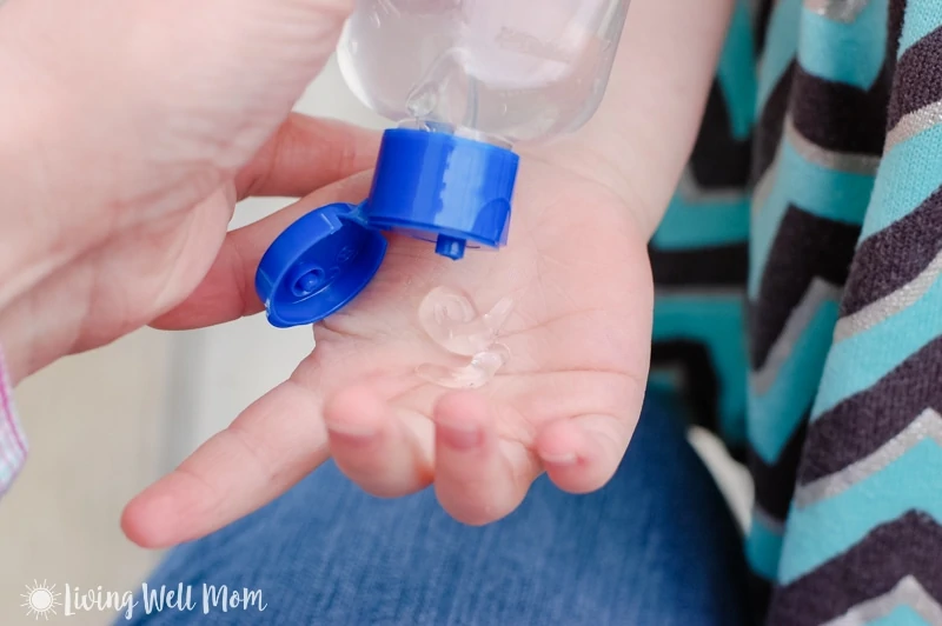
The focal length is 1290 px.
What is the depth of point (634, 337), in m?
0.195
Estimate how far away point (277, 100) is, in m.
0.182
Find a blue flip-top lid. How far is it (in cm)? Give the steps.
Location: (397, 202)
Opposite edges: (260, 297), (512, 153)
Size in pixels = √((512 - 260)² + (297 - 153)²) = 290 px
Real size ≈ 4.3 cm
Depth = focal length × real size / size in pixels = 1290 × 4.3 / 290 = 19.1 cm
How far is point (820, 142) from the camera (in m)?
0.207
